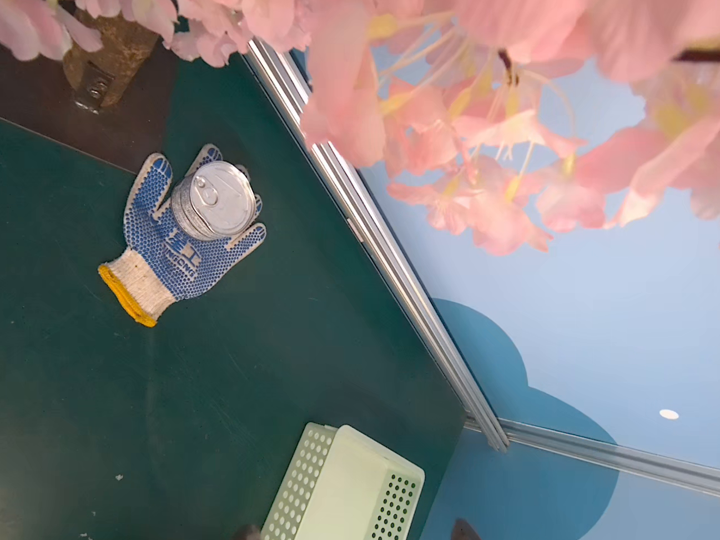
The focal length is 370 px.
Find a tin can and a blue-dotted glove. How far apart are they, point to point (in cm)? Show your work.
Tin can: at (212, 201), depth ≈ 39.9 cm
Blue-dotted glove: at (171, 266), depth ≈ 42.7 cm
Offset in the image plane ≈ 8.4 cm
Depth offset = 42.7 − 39.9 = 2.8 cm
Straight-line distance = √(offset in the image plane² + depth offset²) = √(8.4² + 2.8²) = 8.9 cm
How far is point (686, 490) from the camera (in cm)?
64.6
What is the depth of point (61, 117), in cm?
35.6
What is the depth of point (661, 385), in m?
0.56
